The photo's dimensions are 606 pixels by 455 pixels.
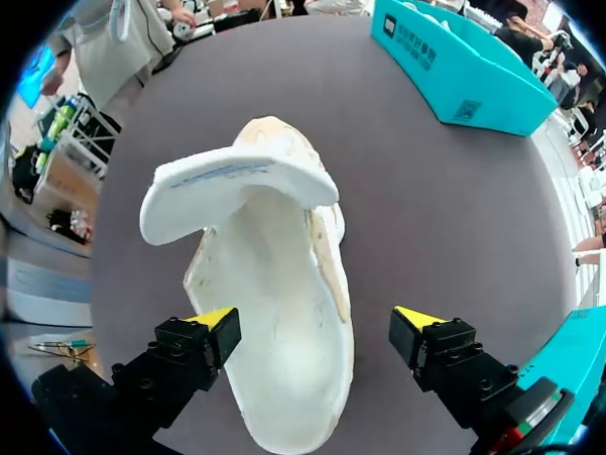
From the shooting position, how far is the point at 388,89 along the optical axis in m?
0.279

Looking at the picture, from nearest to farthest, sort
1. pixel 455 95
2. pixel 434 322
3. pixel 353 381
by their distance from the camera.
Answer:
pixel 434 322 < pixel 353 381 < pixel 455 95

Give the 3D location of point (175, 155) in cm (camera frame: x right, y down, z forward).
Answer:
(-19.7, -11.1, 27.3)

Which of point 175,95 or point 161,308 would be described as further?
point 175,95

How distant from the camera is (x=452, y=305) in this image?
180 millimetres

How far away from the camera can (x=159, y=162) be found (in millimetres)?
273

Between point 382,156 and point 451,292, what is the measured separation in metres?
0.180

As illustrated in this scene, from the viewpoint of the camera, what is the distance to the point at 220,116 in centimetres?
28.7

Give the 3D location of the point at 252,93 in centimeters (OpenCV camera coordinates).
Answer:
(-8.7, -22.4, 29.7)

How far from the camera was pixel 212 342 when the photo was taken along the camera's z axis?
3.03 inches

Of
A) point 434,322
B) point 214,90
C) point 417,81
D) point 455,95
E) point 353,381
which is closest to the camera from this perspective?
point 434,322

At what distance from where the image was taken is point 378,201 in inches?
8.76

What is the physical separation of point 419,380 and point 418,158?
254 millimetres

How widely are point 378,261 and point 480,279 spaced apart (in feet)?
0.457

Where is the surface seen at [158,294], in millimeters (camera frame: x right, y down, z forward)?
(-183, 81, 213)

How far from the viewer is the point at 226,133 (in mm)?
272

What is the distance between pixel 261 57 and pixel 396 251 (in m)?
0.455

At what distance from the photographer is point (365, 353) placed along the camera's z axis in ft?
0.581

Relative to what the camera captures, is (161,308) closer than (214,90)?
Yes

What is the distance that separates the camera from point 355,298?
0.195 m

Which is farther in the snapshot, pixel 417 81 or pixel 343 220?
pixel 417 81

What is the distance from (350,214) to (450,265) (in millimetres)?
130

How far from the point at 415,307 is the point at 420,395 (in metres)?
0.111
